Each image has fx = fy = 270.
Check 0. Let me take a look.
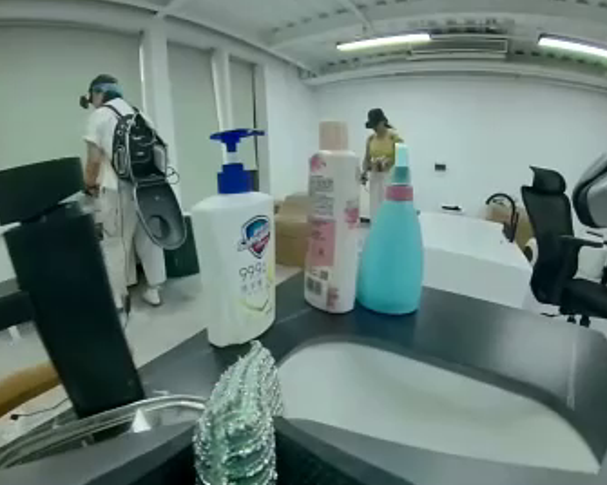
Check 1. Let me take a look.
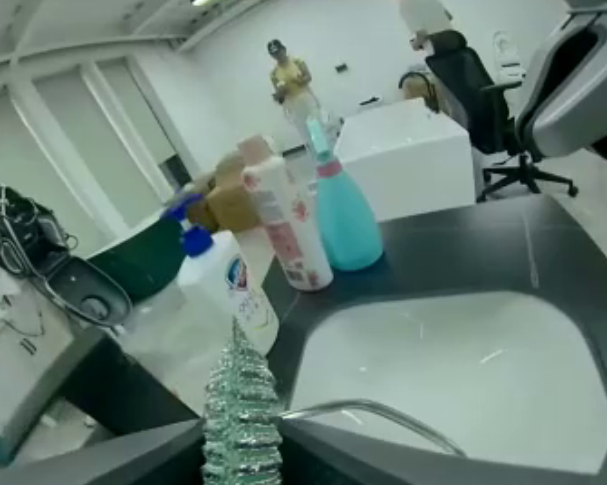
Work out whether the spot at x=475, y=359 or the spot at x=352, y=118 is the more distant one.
The spot at x=352, y=118.
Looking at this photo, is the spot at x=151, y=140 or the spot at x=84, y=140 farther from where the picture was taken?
The spot at x=151, y=140.
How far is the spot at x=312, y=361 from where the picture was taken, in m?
~0.30 metres.
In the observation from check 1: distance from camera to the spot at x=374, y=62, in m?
~3.87 metres.
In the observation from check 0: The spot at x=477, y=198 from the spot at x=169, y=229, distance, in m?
~4.25 metres.
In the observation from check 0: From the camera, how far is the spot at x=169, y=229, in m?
~1.64 metres.
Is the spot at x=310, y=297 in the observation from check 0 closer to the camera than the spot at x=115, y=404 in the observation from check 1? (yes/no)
No.
